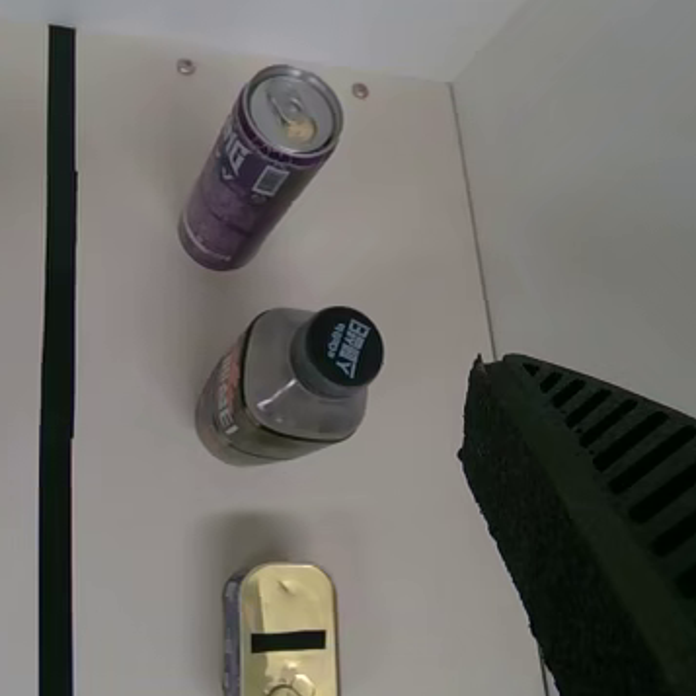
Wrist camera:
- Any idea how wide the purple can at (285, 121) is in cm? Tell me briefly.
- The real width of the purple can at (285, 121) is roughly 5.1 centimeters.
- Along the viewing direction, how far away is the tin at (281, 667) in cm? Tell me briefly.
- The tin at (281, 667) sits 40.7 centimeters from the camera.
